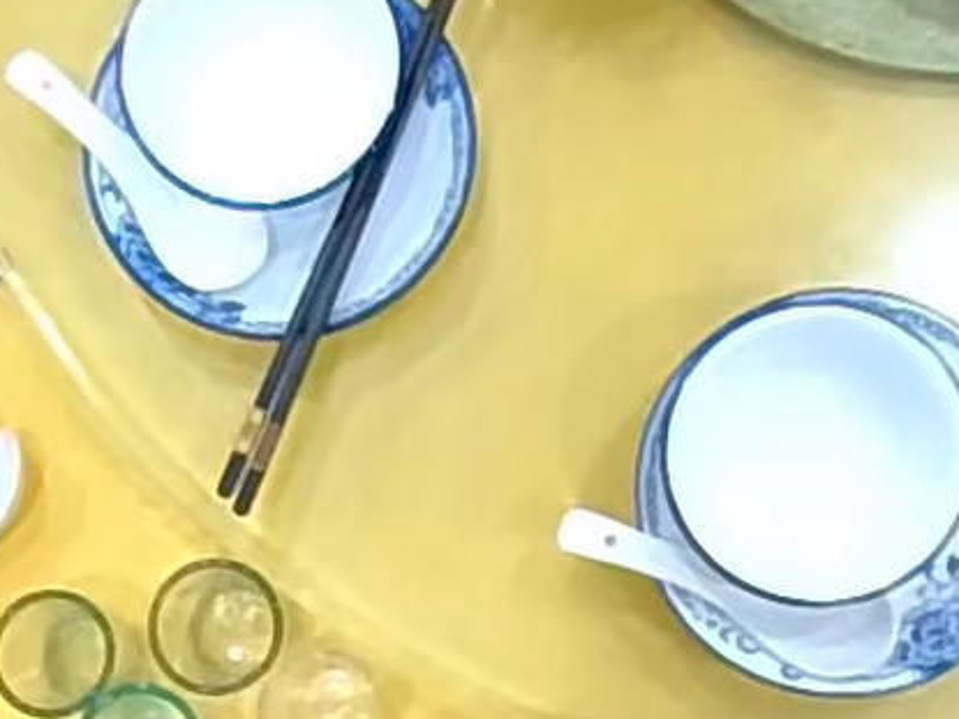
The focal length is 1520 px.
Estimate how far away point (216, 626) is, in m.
0.618
